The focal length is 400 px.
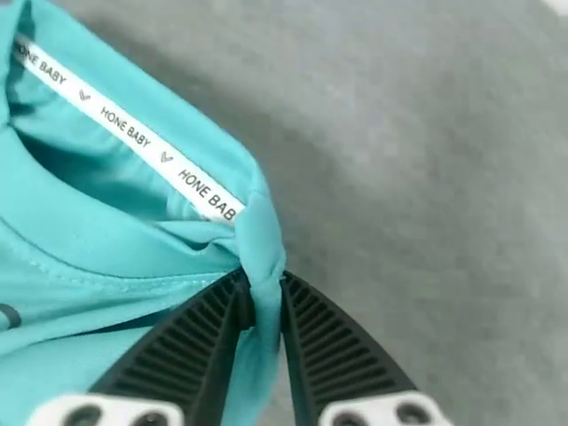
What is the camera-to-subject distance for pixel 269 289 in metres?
0.124

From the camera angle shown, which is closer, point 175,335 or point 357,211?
point 175,335

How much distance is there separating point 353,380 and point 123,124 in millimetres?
122

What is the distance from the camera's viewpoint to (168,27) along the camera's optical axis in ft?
0.574

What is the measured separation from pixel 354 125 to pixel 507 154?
0.079 m

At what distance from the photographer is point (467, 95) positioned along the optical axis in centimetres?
19.7

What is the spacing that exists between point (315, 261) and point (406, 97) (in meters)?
0.090

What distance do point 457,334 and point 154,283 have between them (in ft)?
0.457

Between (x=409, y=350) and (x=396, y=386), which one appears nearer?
(x=396, y=386)

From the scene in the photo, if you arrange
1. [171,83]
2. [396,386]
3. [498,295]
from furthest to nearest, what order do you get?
[498,295] → [171,83] → [396,386]

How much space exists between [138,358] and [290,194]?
0.349 feet

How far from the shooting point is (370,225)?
18.6 centimetres

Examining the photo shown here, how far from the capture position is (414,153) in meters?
0.191

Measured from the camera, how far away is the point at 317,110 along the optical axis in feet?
0.604

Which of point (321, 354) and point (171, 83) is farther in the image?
point (171, 83)

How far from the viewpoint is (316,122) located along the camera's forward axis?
0.184 m

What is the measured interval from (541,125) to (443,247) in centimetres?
8.2

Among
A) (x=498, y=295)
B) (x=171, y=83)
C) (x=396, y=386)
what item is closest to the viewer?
(x=396, y=386)

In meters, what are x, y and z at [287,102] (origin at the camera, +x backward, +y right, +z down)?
(-0.182, -0.003, -0.051)

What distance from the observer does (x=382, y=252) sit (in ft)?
0.610

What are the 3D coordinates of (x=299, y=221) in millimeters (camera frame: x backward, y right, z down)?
(-180, 3, 4)

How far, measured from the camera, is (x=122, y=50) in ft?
0.562

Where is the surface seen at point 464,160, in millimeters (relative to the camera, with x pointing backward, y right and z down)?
(-195, 83, -26)
